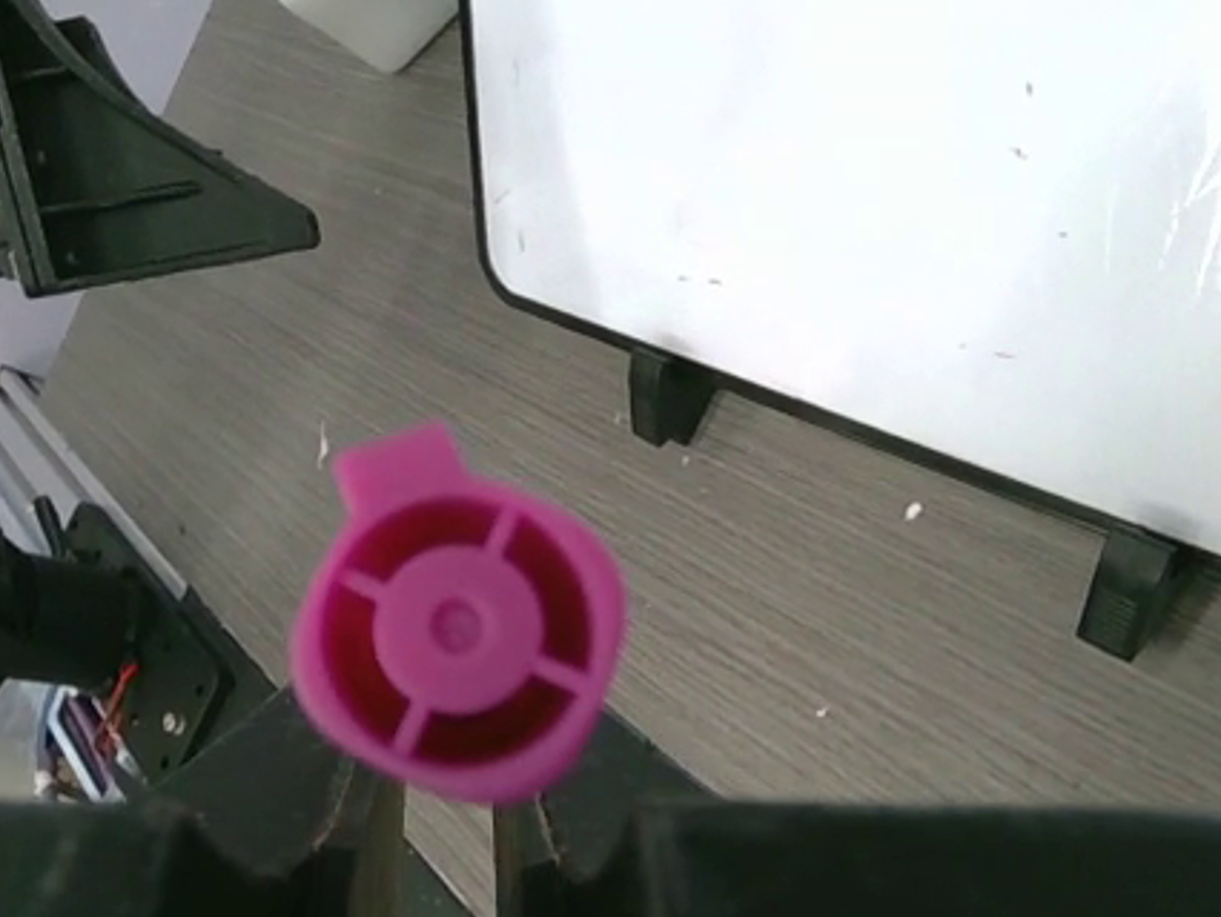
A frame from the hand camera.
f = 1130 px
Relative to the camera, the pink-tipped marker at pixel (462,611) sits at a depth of 2.7 inches.
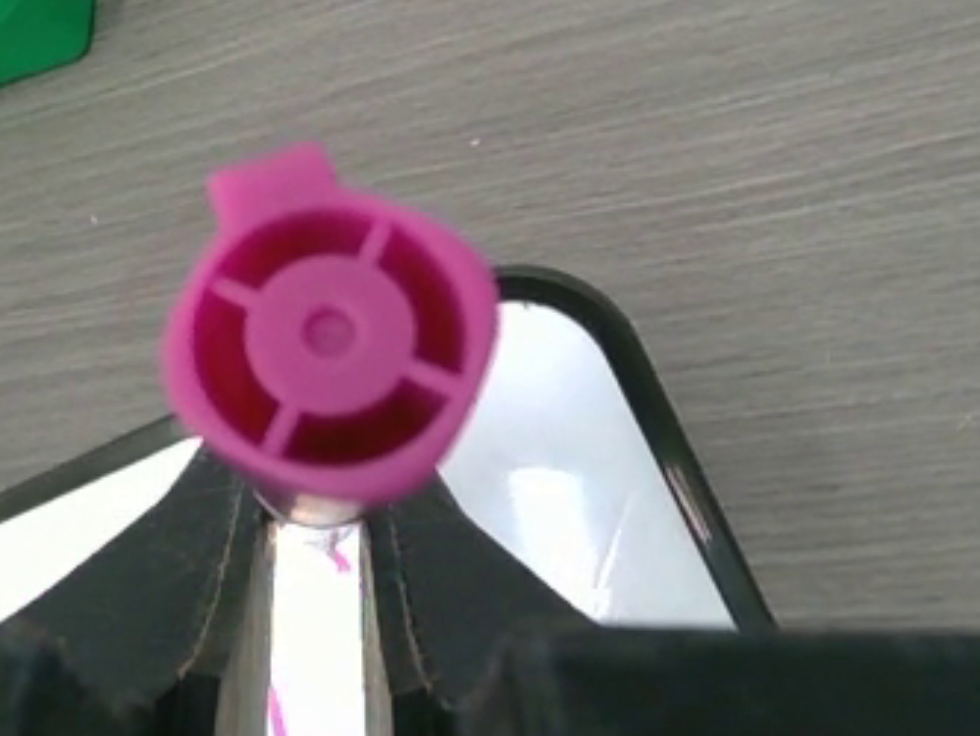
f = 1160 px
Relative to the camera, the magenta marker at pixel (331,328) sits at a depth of 2.4 inches.
